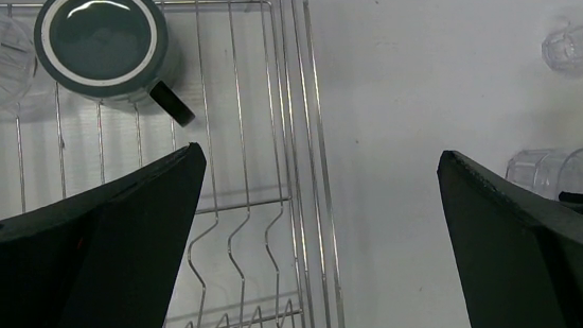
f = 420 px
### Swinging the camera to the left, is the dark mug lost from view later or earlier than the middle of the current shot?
later

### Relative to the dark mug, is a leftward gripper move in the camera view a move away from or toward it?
toward

